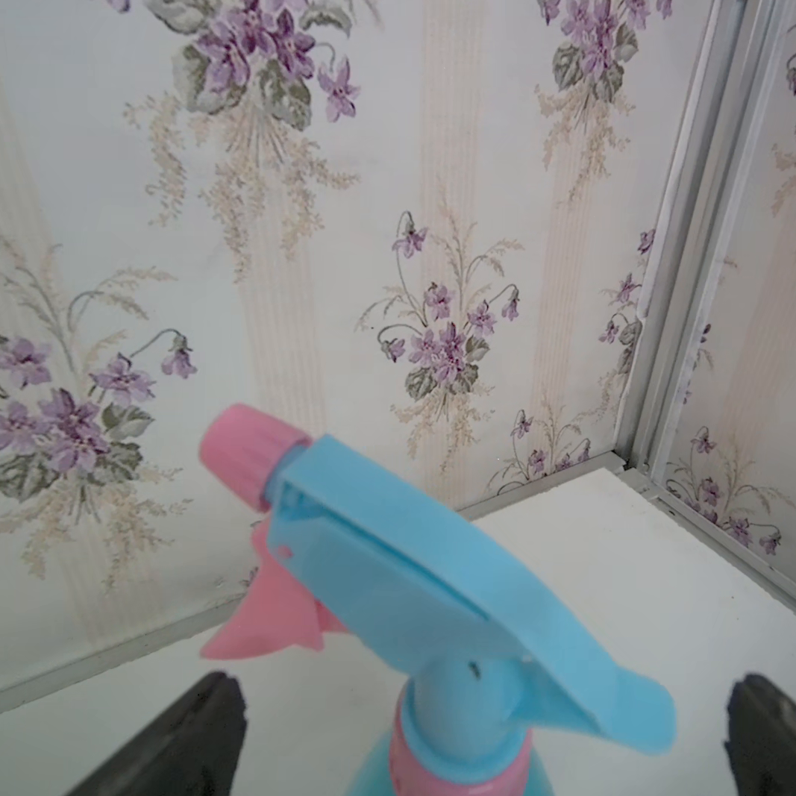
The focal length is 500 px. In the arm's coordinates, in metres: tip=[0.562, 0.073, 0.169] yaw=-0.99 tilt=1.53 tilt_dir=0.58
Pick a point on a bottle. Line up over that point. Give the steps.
Bottle: at (377, 567)
Where the gripper would land: (477, 699)
Error right in the picture ~ -0.019 m
Error up in the picture ~ 0.003 m
Picture right, in the arm's axes = (cos(yaw), sin(yaw)) = (cos(-0.99), sin(-0.99)) = (0.549, -0.836)
Picture up, in the arm's axes = (-sin(yaw), cos(yaw)) = (0.836, 0.549)
Move = error right * picture right + error up * picture up = -0.019 * (0.549, -0.836) + 0.003 * (0.836, 0.549) = (-0.008, 0.018) m
Goal = tip + move = (0.562, 0.073) + (-0.008, 0.018) = (0.554, 0.091) m
Length of the move = sqrt((-0.008)**2 + 0.018**2) = 0.01970 m
Already lined up (within 0.02 m)? 0.01970 < 0.02, so yes
